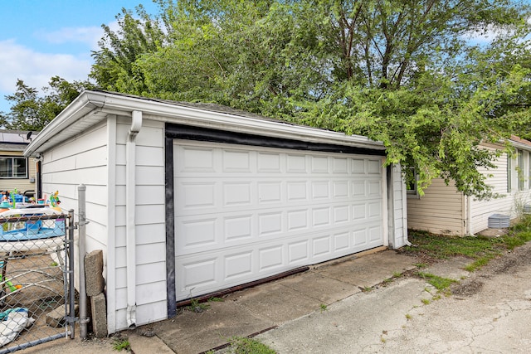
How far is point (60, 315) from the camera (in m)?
3.225
